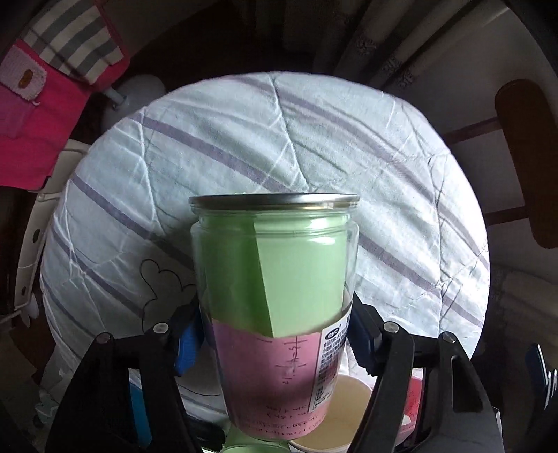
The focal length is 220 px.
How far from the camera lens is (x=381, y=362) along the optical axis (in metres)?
0.07

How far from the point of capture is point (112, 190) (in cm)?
14.0

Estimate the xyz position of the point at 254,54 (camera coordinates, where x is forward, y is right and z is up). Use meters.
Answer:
(0.708, -0.088, 0.769)

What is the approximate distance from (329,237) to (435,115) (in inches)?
26.25

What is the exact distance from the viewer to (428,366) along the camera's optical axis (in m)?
0.06

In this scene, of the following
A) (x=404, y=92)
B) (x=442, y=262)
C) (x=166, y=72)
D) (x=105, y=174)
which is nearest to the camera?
(x=105, y=174)

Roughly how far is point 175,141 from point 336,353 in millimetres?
173

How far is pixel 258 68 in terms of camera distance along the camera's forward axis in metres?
0.72

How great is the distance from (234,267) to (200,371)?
15.2 cm

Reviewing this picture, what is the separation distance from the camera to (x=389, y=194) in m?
0.15

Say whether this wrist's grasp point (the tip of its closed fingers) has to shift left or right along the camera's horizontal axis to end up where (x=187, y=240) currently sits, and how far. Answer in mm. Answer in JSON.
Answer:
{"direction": "left", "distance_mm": 63}

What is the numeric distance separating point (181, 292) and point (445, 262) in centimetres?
24.7

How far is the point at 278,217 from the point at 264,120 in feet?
0.34

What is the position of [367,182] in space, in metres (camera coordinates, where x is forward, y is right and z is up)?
(0.149, 0.070, 0.036)

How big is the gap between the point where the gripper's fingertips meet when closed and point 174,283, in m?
0.08

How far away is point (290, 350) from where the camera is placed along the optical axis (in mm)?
83

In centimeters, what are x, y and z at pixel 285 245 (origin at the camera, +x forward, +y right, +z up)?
(7.6, 0.4, -0.5)

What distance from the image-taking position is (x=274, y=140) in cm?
14.3

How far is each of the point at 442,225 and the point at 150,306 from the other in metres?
0.28

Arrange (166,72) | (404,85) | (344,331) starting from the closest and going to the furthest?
(344,331), (404,85), (166,72)

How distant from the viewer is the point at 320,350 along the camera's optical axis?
0.09 metres

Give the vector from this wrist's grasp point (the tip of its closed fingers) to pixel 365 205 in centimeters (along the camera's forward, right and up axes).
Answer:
(2.1, 6.9, 5.3)

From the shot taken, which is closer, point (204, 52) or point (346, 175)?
point (346, 175)

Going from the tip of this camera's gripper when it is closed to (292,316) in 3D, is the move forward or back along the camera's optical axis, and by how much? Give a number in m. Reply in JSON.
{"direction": "back", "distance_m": 0.050}

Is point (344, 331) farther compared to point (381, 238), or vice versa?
point (381, 238)

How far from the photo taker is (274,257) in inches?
3.02
